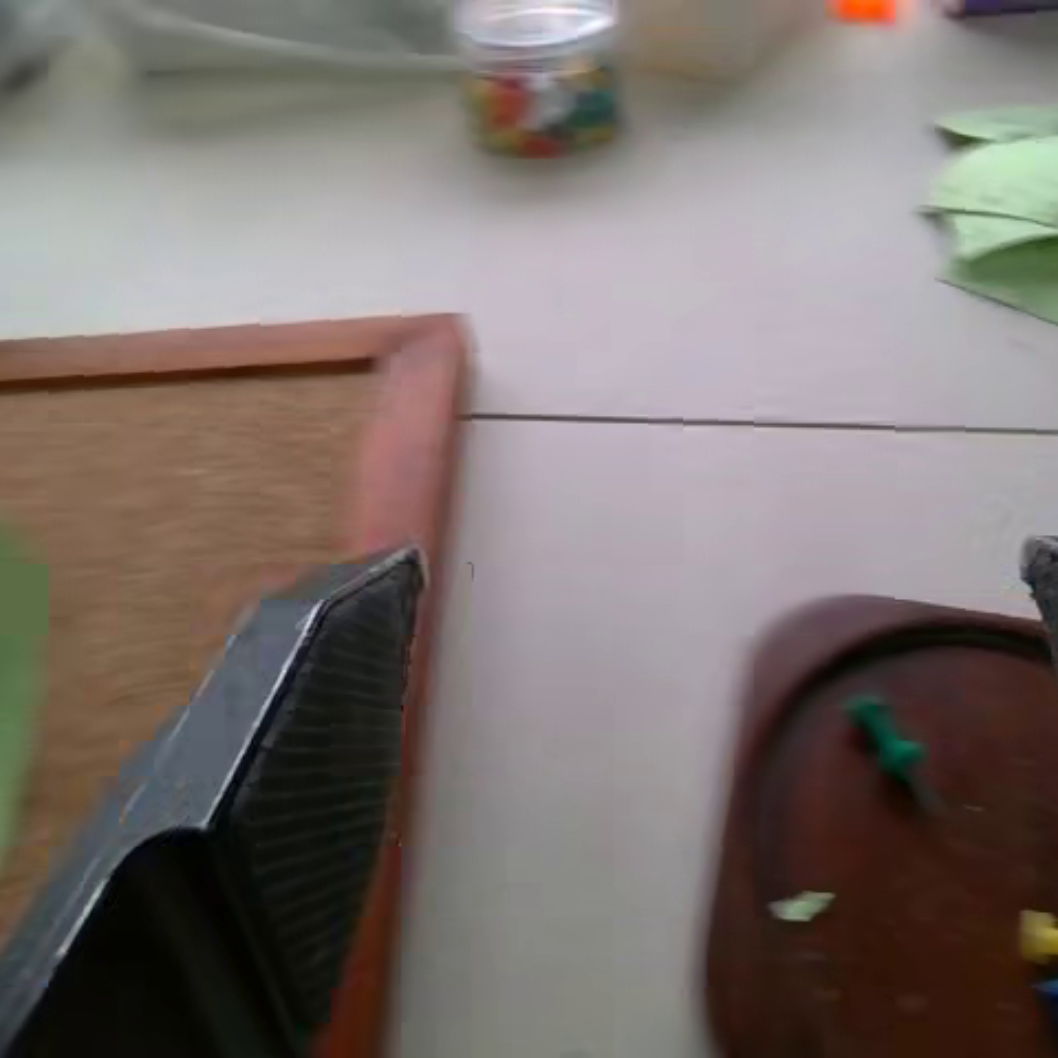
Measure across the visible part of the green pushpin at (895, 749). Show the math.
Actual size ~ 1.9 cm
Endpoints: (852, 699), (931, 791)
Size in pixels = sqrt((931 - 852)**2 + (791 - 699)**2) = 121 px
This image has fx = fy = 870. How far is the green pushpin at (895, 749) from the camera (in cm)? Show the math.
Distance from the camera = focal length * actual size / size in pixels = 870 * 1.9 / 121 = 13.7 cm
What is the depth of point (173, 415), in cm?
20.8
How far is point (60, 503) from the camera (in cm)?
19.0
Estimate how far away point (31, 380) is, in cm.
21.6
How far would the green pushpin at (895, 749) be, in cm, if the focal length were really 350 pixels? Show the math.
Distance from the camera = focal length * actual size / size in pixels = 350 * 1.9 / 121 = 5.5 cm
